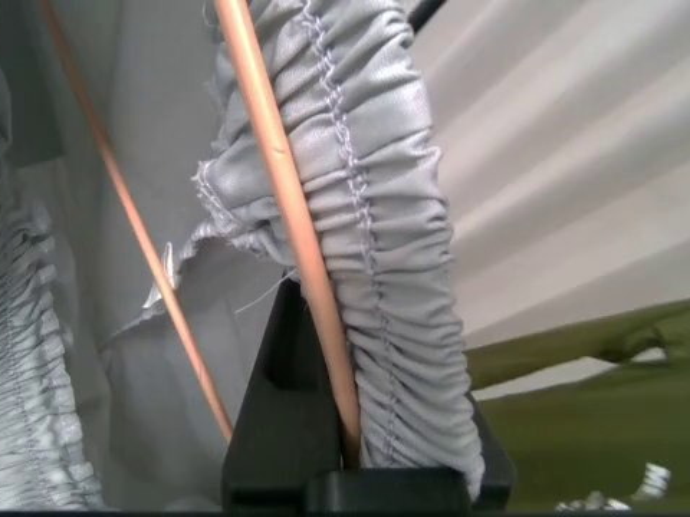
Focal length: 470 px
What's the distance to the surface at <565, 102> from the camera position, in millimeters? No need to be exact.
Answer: Somewhere near 1073 millimetres.
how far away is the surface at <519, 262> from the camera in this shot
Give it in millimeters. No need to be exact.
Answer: That's 1230 millimetres.
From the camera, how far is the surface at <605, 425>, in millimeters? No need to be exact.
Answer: Somewhere near 466 millimetres.
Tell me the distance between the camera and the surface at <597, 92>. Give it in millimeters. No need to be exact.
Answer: Close to 1024 millimetres.
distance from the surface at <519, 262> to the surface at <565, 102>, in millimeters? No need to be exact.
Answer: About 392 millimetres apart.
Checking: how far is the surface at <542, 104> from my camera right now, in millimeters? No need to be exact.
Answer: Approximately 1109 millimetres.
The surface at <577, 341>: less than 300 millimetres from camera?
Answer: Nope.
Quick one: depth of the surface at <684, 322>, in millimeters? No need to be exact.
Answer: That's 456 millimetres.
